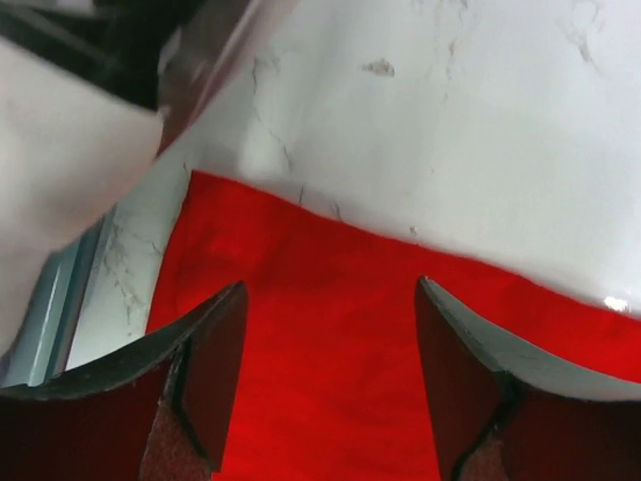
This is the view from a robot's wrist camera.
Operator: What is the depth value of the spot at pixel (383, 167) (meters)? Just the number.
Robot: 0.173
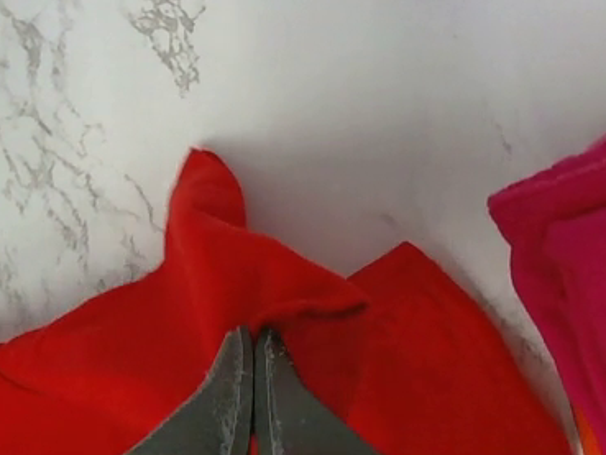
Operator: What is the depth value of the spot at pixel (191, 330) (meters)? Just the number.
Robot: 0.267
